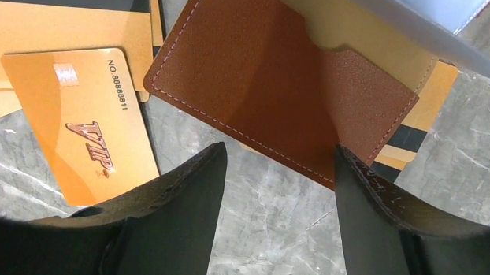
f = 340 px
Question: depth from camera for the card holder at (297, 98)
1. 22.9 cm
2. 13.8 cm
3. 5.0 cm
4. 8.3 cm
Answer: 2

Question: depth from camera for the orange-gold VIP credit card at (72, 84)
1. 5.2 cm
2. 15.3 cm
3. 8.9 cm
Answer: 2

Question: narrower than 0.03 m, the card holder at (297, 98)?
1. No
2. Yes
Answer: 1

